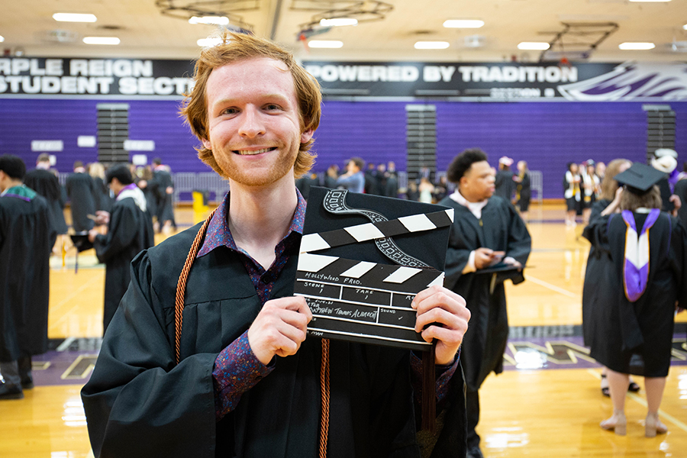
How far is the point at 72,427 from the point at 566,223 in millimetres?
16214

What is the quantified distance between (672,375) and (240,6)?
1354cm

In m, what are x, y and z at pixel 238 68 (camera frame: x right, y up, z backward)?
(-0.27, 0.41, -1.46)

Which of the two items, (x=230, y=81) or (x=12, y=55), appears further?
(x=12, y=55)

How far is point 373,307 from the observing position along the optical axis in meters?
1.35

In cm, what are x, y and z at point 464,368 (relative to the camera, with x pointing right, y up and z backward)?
(86, -99, -409)

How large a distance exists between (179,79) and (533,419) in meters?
18.7

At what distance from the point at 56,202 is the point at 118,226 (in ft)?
28.0

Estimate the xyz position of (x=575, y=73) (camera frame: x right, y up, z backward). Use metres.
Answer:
(8.99, 6.01, -22.31)

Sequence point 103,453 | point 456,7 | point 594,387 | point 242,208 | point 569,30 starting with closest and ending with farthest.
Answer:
point 103,453 → point 242,208 → point 594,387 → point 456,7 → point 569,30

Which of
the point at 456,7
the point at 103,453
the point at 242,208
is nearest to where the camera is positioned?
the point at 103,453

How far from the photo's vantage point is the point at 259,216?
5.12 ft

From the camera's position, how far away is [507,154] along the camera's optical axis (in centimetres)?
2344

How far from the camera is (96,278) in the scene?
10375 mm

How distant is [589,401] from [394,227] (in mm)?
4629

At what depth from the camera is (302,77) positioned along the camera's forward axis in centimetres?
159

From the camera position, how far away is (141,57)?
66.3 ft

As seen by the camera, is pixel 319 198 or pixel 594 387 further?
pixel 594 387

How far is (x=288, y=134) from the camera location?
58.2 inches

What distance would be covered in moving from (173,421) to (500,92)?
868 inches

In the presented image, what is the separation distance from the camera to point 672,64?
22.7 m

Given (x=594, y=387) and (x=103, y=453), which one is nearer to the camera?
(x=103, y=453)

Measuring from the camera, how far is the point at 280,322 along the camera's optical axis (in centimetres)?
125
